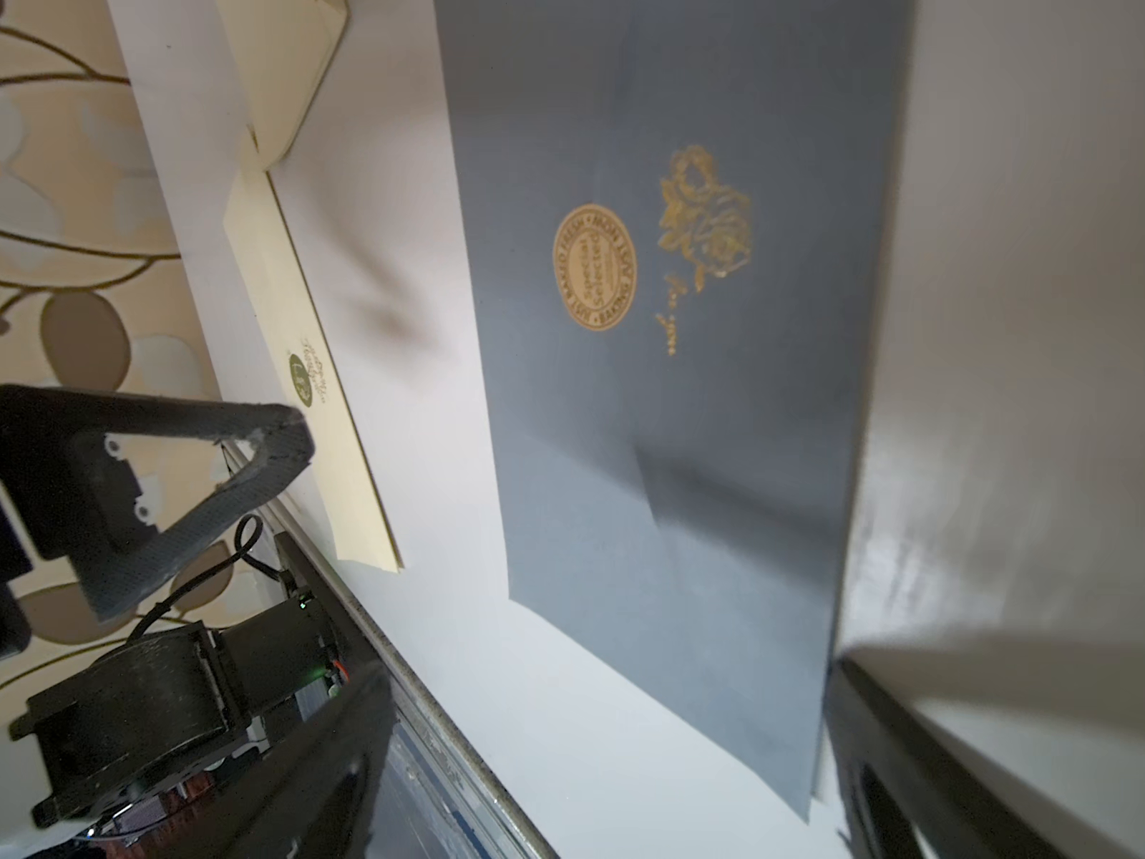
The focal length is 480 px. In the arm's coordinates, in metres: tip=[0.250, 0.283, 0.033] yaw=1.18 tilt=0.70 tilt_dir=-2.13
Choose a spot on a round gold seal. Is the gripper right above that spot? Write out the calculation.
Round gold seal: at (595, 252)
Where the gripper would land: (693, 603)
Gap right in the image: about -0.030 m
Gap up in the image: about 0.076 m
Image right, in the arm's axes = (cos(yaw), sin(yaw)) = (cos(1.18), sin(1.18)) = (0.381, 0.925)
Image up, in the arm's axes = (-sin(yaw), cos(yaw)) = (-0.925, 0.381)
Move = gap right * image right + gap up * image up = -0.030 * (0.381, 0.925) + 0.076 * (-0.925, 0.381) = (-0.082, 0.001) m
Goal = tip + move = (0.250, 0.283) + (-0.082, 0.001) = (0.168, 0.284) m
Length of the move = sqrt((-0.082)^2 + 0.001^2) = 0.082 m
Lined up (within 0.02 m)? 0.082 >= 0.02, so no
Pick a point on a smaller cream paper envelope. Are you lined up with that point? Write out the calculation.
Smaller cream paper envelope: at (256, 230)
Where the gripper would land: (693, 603)
Gap right in the image: about -0.295 m
Gap up in the image: about 0.080 m
Image right, in the arm's axes = (cos(yaw), sin(yaw)) = (cos(1.18), sin(1.18)) = (0.381, 0.925)
Image up, in the arm's axes = (-sin(yaw), cos(yaw)) = (-0.925, 0.381)
Move = gap right * image right + gap up * image up = -0.295 * (0.381, 0.925) + 0.080 * (-0.925, 0.381) = (-0.186, -0.242) m
Goal = tip + move = (0.250, 0.283) + (-0.186, -0.242) = (0.064, 0.041) m
Length of the move = sqrt((-0.186)^2 + (-0.242)^2) = 0.305 m
Lined up (within 0.02 m)? 0.305 >= 0.02, so no
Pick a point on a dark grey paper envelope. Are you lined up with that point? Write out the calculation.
Dark grey paper envelope: at (695, 114)
Where the gripper would land: (693, 603)
Gap right in the image: about -0.006 m
Gap up in the image: about 0.098 m
Image right, in the arm's axes = (cos(yaw), sin(yaw)) = (cos(1.18), sin(1.18)) = (0.381, 0.925)
Image up, in the arm's axes = (-sin(yaw), cos(yaw)) = (-0.925, 0.381)
Move = gap right * image right + gap up * image up = -0.006 * (0.381, 0.925) + 0.098 * (-0.925, 0.381) = (-0.093, 0.032) m
Goal = tip + move = (0.250, 0.283) + (-0.093, 0.032) = (0.157, 0.315) m
Length of the move = sqrt((-0.093)^2 + 0.032^2) = 0.098 m
Lined up (within 0.02 m)? 0.098 >= 0.02, so no
